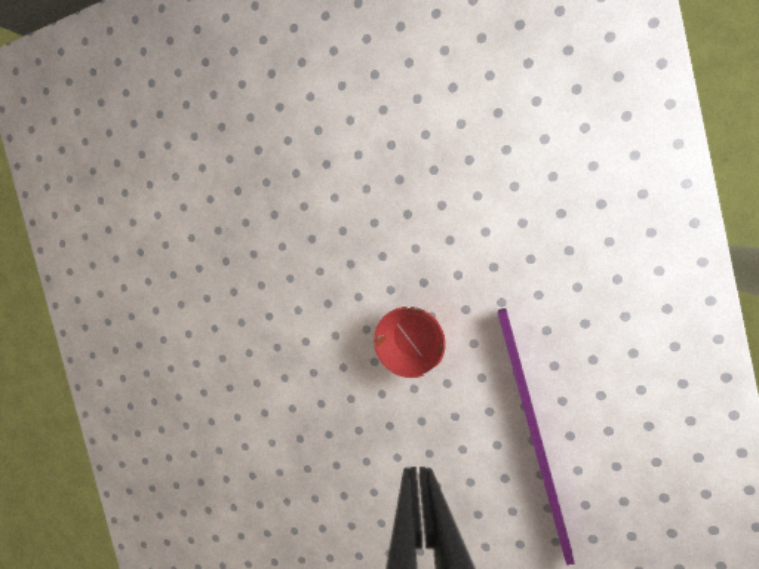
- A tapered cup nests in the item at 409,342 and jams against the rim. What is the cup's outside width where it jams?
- 0.068 metres
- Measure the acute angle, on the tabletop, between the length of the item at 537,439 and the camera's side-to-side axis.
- 74 degrees
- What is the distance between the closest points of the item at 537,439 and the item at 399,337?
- 0.054 metres
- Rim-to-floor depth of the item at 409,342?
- 0.030 metres
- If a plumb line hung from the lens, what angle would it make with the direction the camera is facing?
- 16 degrees
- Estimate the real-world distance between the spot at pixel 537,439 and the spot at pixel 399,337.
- 0.168 metres
